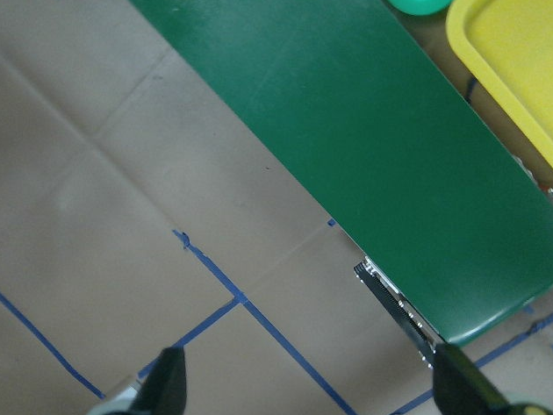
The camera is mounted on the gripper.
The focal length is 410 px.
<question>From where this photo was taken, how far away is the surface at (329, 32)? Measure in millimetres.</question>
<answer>333 millimetres</answer>
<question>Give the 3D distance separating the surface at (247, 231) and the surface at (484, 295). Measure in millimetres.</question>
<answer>246 millimetres</answer>
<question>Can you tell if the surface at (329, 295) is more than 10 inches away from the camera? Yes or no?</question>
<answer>yes</answer>
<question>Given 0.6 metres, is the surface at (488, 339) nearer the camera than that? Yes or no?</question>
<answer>yes</answer>
